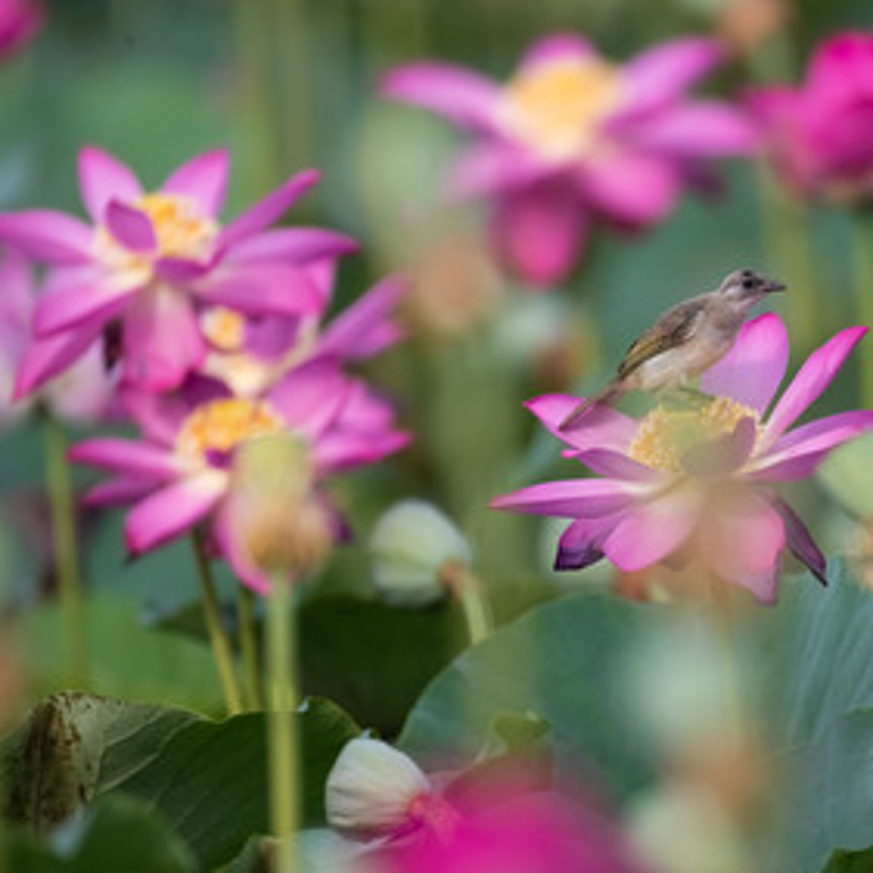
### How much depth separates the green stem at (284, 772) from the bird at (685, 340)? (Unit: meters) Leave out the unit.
0.44

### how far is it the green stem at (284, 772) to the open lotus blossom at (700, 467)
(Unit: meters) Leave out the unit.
0.37

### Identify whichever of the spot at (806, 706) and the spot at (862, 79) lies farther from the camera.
spot at (862, 79)

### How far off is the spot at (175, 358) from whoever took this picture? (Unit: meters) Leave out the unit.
2.37

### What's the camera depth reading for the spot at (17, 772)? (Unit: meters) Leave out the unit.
2.18

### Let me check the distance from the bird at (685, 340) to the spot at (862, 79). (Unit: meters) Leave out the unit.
0.94

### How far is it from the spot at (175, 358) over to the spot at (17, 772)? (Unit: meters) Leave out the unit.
0.29

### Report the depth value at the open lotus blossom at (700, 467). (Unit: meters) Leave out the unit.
2.07

